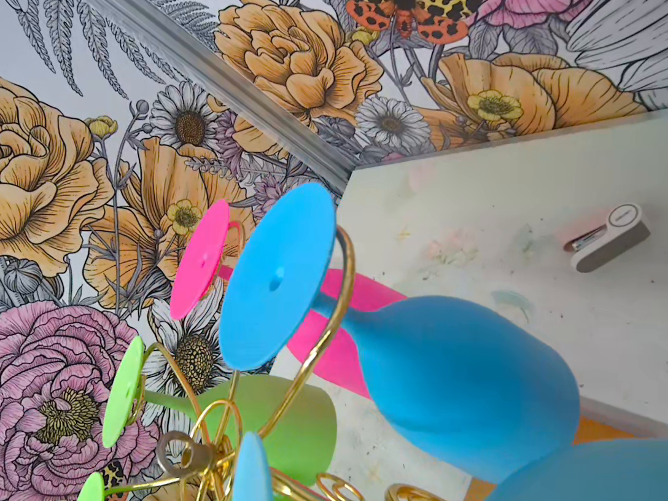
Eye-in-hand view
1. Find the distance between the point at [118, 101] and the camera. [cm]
About 64.3 cm
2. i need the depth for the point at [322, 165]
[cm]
About 85.7 cm
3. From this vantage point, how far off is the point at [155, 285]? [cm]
About 68.6 cm
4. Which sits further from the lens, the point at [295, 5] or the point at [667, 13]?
The point at [295, 5]
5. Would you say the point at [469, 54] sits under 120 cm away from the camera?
Yep
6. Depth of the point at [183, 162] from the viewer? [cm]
About 70.9 cm
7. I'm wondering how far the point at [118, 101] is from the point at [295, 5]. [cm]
About 31.7 cm
